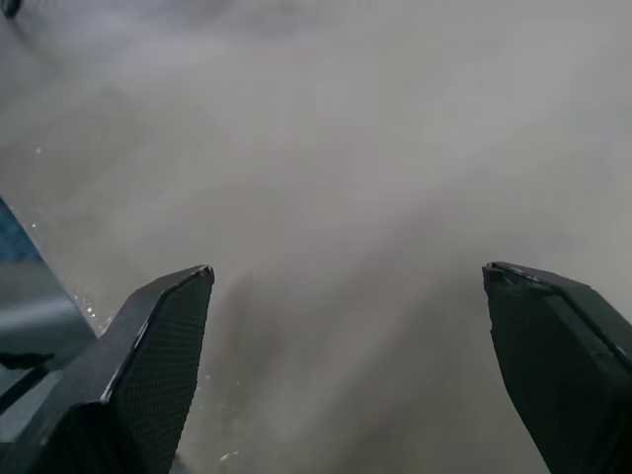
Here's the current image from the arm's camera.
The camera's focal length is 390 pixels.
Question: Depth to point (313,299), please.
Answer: 121 millimetres

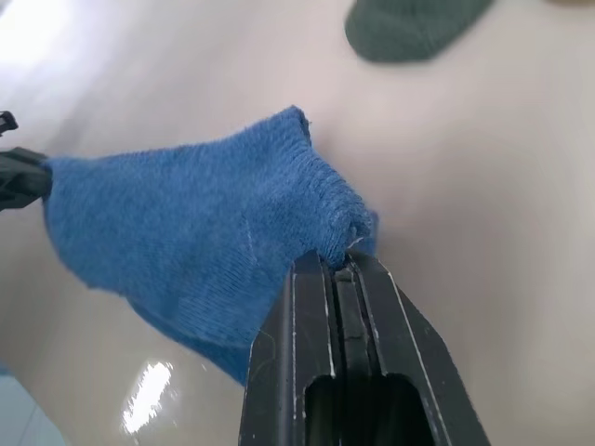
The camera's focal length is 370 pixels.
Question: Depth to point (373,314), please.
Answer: 66 millimetres

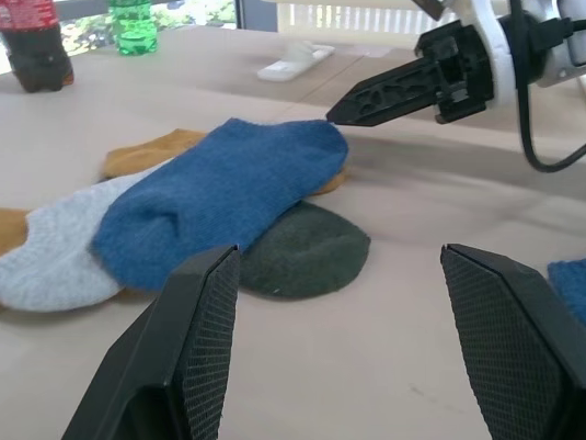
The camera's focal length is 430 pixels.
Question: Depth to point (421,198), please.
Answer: 275 millimetres

